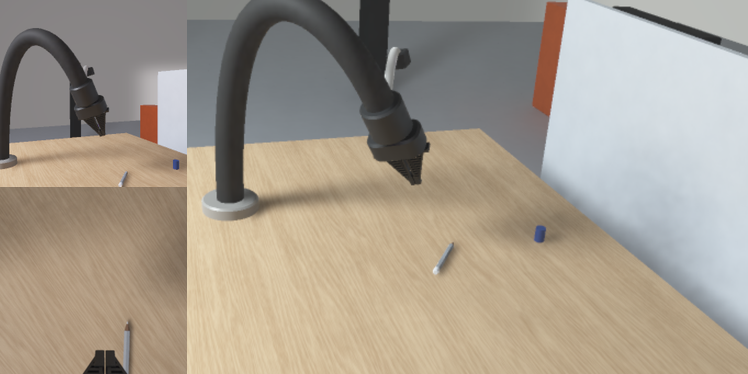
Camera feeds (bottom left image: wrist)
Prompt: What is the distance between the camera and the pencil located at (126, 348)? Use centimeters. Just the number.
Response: 27.0

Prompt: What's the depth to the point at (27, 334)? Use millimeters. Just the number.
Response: 248

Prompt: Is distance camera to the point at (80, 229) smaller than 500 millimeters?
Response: Yes.

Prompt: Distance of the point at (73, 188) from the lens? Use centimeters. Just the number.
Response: 27.9

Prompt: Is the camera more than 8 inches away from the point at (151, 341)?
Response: Yes.

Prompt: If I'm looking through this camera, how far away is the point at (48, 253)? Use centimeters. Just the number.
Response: 26.3

